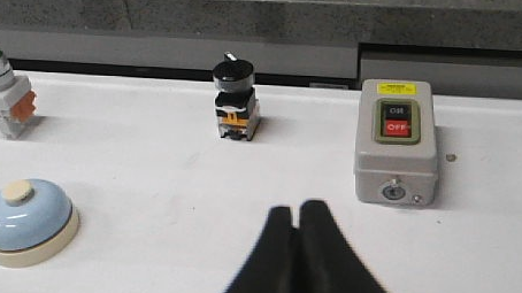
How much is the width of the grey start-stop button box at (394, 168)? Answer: 5.6 cm.
